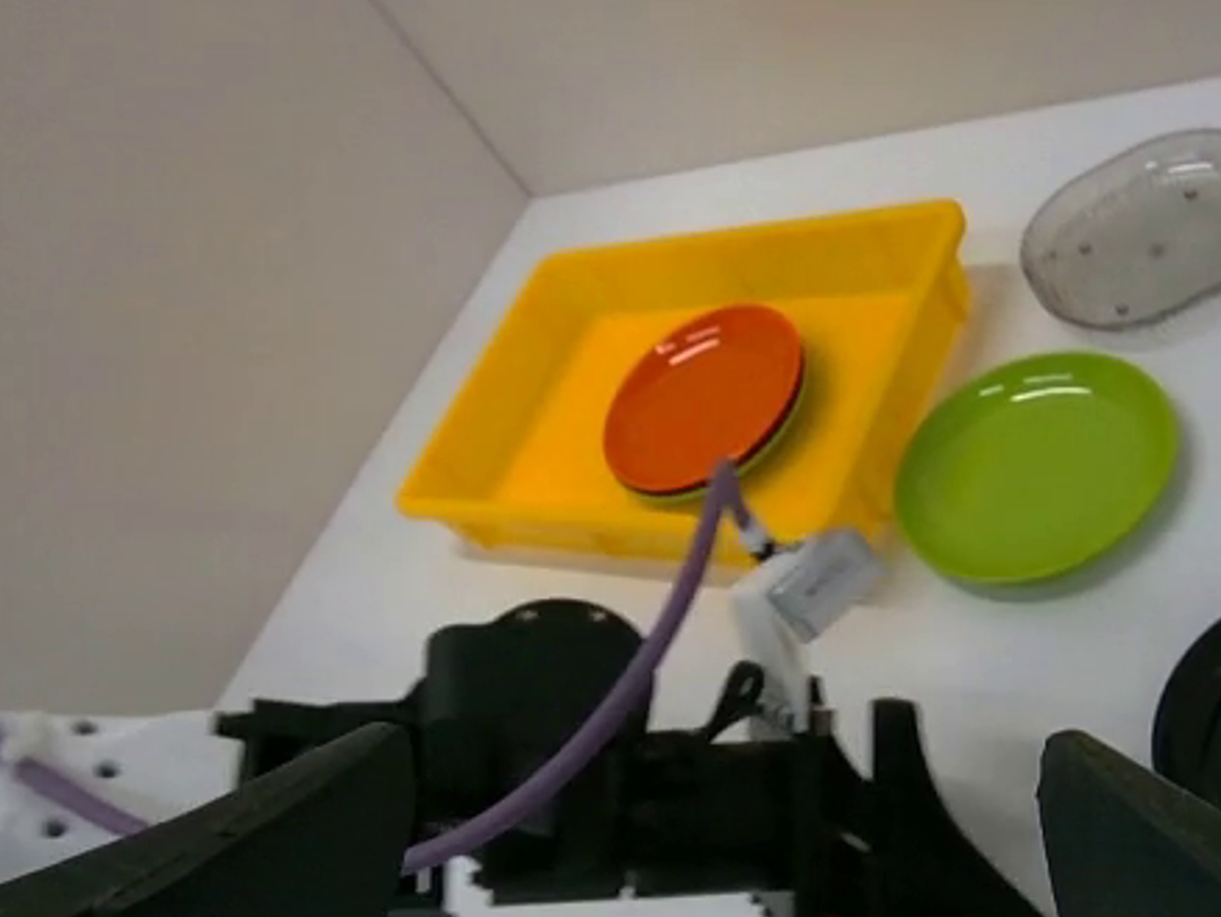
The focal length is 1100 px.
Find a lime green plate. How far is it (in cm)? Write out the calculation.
Position in the image: (1038, 461)
Edge pixels: (904, 533), (1166, 402)
Size in pixels = sqrt((1166 - 904)^2 + (533 - 402)^2) = 293 px
Physical size ≈ 14.8 cm
Distance from the camera = focal length * physical size / size in pixels = 1100 * 14.8 / 293 = 55.6 cm
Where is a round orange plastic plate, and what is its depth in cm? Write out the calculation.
Position in the image: (703, 399)
Edge pixels: (606, 455), (802, 343)
Size in pixels = sqrt((802 - 606)^2 + (455 - 343)^2) = 226 px
Physical size ≈ 15.0 cm
Distance from the camera = focal length * physical size / size in pixels = 1100 * 15.0 / 226 = 73.0 cm
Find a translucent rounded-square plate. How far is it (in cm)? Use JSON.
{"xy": [1180, 216], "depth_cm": 63.1}
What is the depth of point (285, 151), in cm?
86.2
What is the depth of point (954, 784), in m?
0.514
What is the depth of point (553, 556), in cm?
74.7
